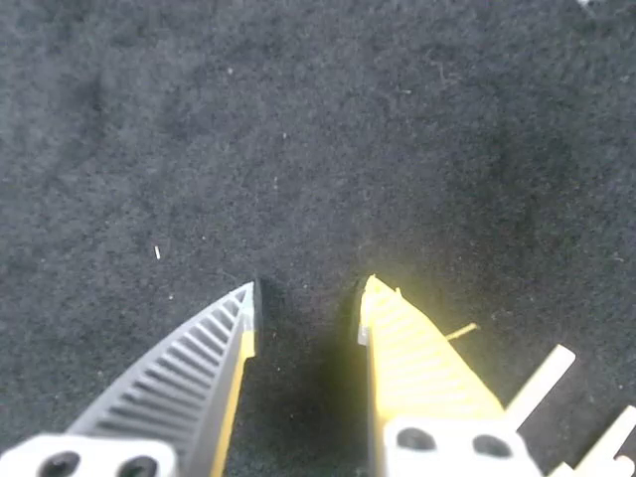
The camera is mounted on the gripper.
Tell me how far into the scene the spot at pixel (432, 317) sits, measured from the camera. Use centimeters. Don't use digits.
Thirteen centimetres.
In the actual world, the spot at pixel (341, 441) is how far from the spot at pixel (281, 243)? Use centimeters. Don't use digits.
Six centimetres.
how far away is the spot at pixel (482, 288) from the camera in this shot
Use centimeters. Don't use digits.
Thirteen centimetres.
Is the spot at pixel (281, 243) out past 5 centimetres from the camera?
Yes.
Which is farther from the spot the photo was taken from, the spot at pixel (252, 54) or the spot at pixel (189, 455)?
The spot at pixel (252, 54).
